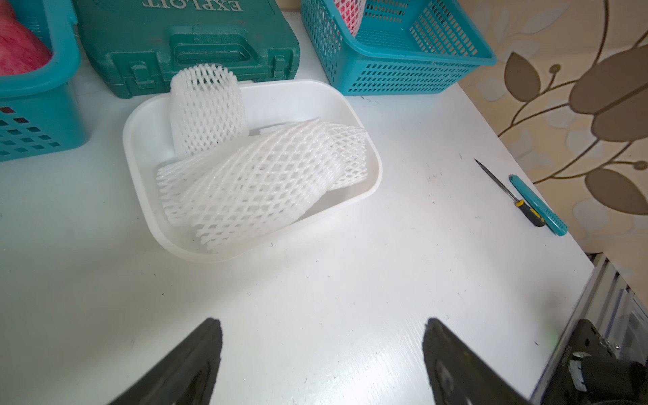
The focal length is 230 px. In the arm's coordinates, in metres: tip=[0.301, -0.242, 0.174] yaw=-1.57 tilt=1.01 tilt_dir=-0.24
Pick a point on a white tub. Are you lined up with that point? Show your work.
White tub: at (341, 108)
Going straight down, the gripper lands at: (266, 331)
Offset right in the picture ≈ 0.059 m
Offset up in the picture ≈ 0.241 m
Picture right, in the arm's axes = (cos(yaw), sin(yaw)) = (cos(-1.57), sin(-1.57)) = (0.001, -1.000)
Picture up, in the arm's axes = (-sin(yaw), cos(yaw)) = (1.000, 0.001)
Move = offset right × picture right + offset up × picture up = 0.059 × (0.001, -1.000) + 0.241 × (1.000, 0.001) = (0.241, -0.059) m
Target = tip + move = (0.301, -0.242) + (0.241, -0.059) = (0.542, -0.301) m
Distance to move = √(0.241² + (-0.059)²) = 0.248 m
Lined up (within 0.02 m)? 0.248 ≥ 0.02, so no
